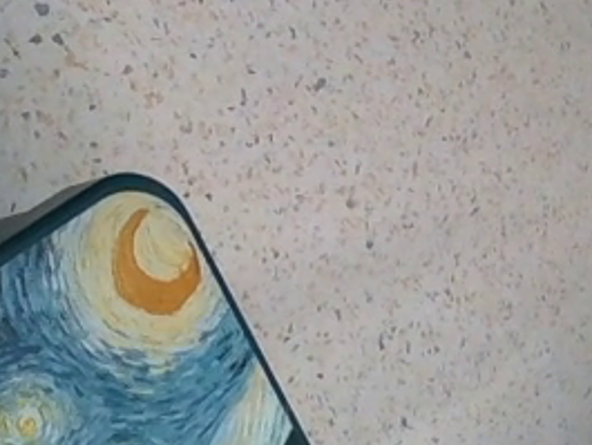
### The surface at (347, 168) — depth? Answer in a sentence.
The range from the camera to the surface at (347, 168) is 31.8 centimetres.

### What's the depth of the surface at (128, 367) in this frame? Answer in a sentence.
The distance from the camera to the surface at (128, 367) comes out to 15.4 centimetres.

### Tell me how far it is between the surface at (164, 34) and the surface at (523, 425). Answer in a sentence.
The distance of the surface at (164, 34) from the surface at (523, 425) is about 23.6 centimetres.

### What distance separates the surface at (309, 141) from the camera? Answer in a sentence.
The camera is separated from the surface at (309, 141) by 30.6 centimetres.

